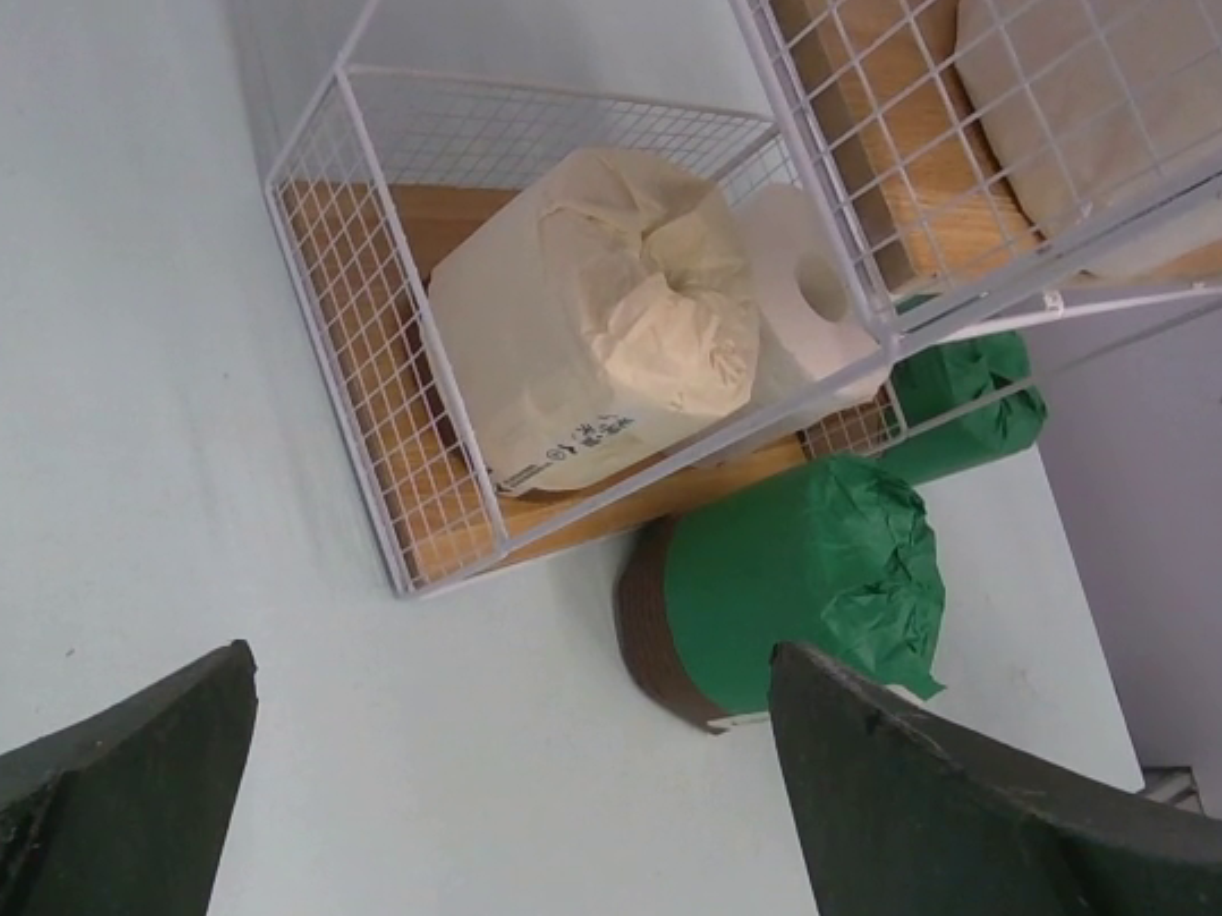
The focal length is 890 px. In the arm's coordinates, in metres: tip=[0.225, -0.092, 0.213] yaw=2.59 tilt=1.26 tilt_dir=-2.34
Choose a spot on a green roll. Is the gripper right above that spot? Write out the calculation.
Green roll: at (819, 556)
Going straight down, the gripper lands at: (193, 750)
Offset right in the image: about 0.213 m
Offset up in the image: about 0.078 m
Image right, in the arm's axes = (cos(yaw), sin(yaw)) = (cos(2.59), sin(2.59)) = (-0.852, 0.524)
Image up, in the arm's axes = (-sin(yaw), cos(yaw)) = (-0.524, -0.852)
Move = offset right * image right + offset up * image up = 0.213 * (-0.852, 0.524) + 0.078 * (-0.524, -0.852) = (-0.222, 0.045) m
New position = tip + move = (0.225, -0.092) + (-0.222, 0.045) = (0.003, -0.047) m
Distance to move = sqrt((-0.222)^2 + 0.045^2) = 0.227 m
Lined up (within 0.02 m)? 0.227 >= 0.02, so no
